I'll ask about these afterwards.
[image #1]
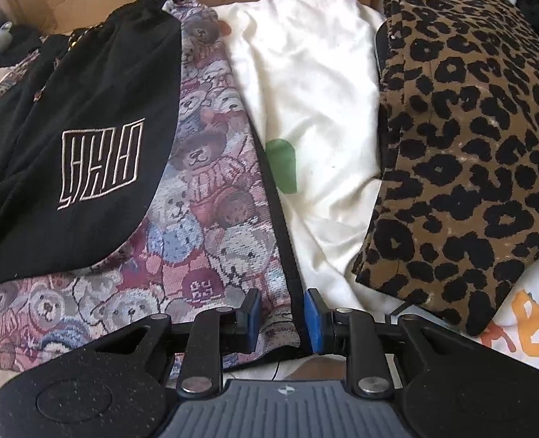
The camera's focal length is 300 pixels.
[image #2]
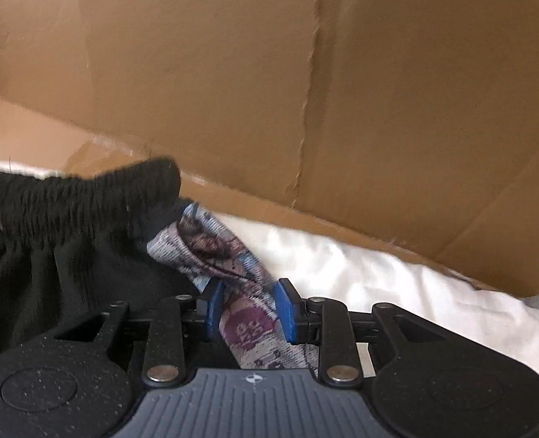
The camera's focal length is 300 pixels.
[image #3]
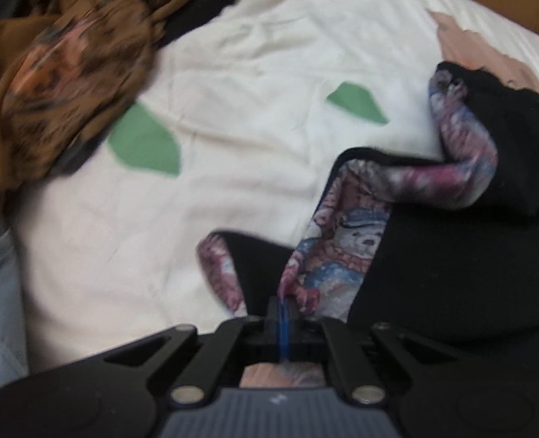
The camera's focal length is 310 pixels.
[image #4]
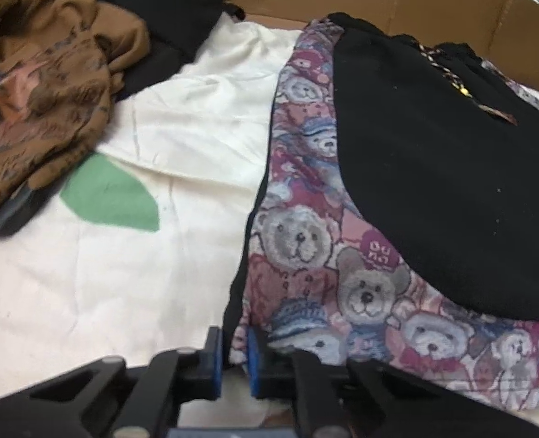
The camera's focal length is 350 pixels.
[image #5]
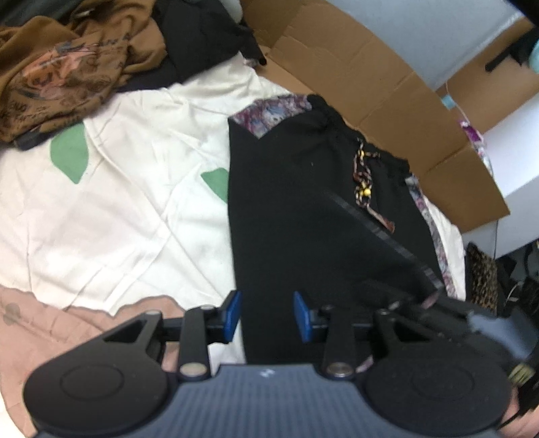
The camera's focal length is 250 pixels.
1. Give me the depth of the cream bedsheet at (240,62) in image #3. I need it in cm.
about 25.4 centimeters
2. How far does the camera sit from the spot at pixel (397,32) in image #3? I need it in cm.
about 27.7 centimeters
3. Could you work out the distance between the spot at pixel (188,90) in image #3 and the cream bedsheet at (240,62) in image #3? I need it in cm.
about 5.5 centimeters
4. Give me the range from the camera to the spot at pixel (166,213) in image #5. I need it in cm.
about 22.5 centimeters
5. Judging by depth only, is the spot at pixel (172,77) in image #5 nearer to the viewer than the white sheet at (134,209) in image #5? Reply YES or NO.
NO
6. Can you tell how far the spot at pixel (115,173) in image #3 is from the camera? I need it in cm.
about 21.4 centimeters
